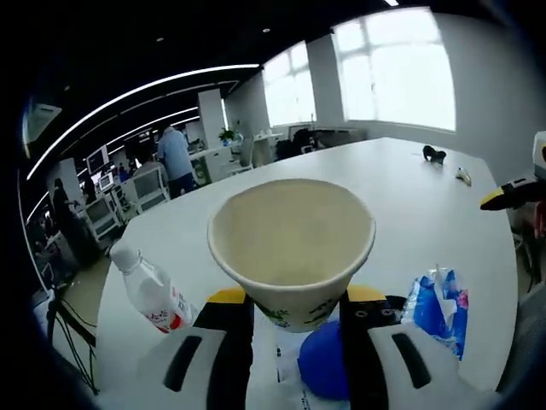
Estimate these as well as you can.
Q: how far away is the white table near (409, 213) from the paper cup near (290, 248)
Report lengths in inches.
A: 16.5 inches
Q: Estimate how far the spot at (374, 111) lies from the spot at (403, 172) in the physical scene. Report lengths in inches.
A: 79.2 inches
Q: Is the paper cup near (290, 248) or the white table near (409, 213) the nearer one?
A: the paper cup
Q: How far does the camera sit from the spot at (179, 111) (inches)?
A: 175.1 inches
